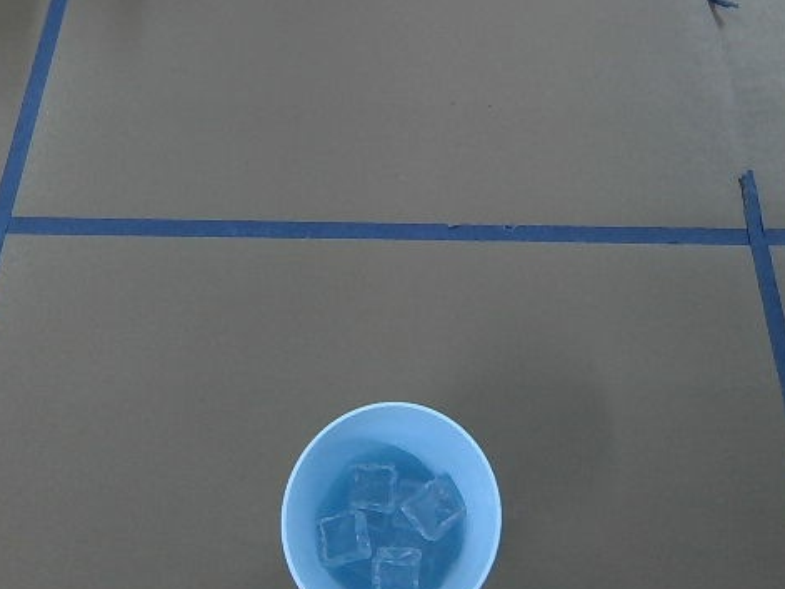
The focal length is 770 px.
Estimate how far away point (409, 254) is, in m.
0.406
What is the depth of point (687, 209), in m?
0.425
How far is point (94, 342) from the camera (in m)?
0.377
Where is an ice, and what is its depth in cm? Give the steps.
Location: (395, 566)
Edges: (372, 578), (419, 578)
Apparent span = 419 - 372 = 47 px
Actual span ≈ 1.9 cm
Distance from the camera = focal length * actual span / apparent span = 770 * 1.9 / 47 = 31.1 cm
